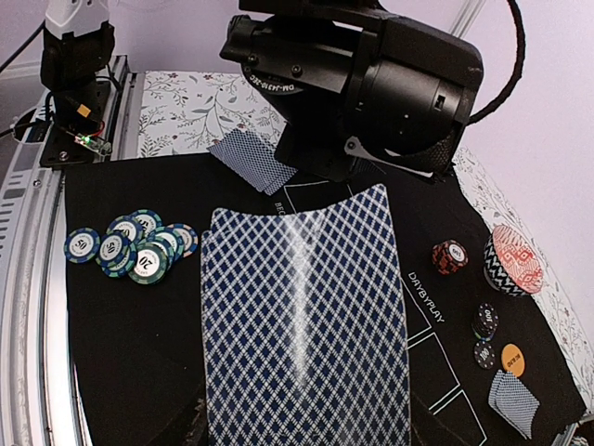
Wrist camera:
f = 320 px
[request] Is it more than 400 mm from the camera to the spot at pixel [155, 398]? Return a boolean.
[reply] False
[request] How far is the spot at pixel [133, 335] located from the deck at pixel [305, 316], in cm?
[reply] Approximately 21.5 cm
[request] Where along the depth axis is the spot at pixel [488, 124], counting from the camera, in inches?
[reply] Approximately 24.4 in
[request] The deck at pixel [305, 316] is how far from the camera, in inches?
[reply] Approximately 3.1 in
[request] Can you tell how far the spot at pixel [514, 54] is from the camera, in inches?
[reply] Approximately 20.4 in
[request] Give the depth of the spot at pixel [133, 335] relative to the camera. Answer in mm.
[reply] Approximately 227 mm
